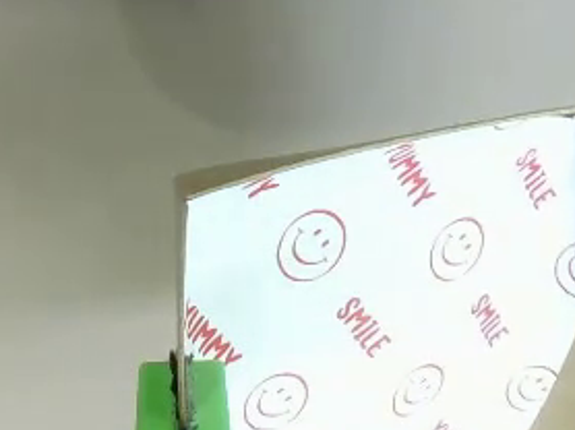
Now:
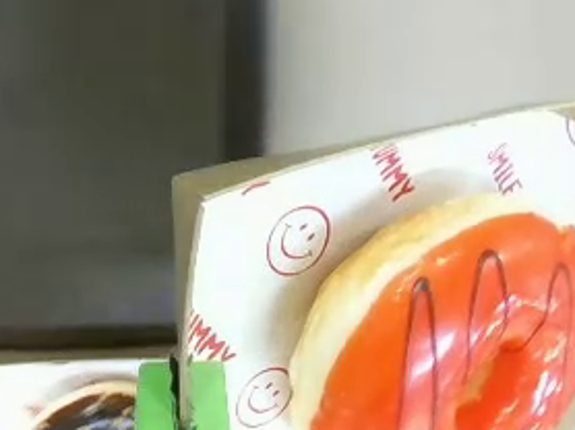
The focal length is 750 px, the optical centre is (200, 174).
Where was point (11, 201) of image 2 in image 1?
out of view
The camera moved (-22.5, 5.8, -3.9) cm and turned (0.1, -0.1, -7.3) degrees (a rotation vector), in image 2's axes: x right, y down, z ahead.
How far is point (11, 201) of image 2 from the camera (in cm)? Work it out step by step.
In image 1: out of view, so can't triangulate
Depth by eye ≈ 36.0 cm
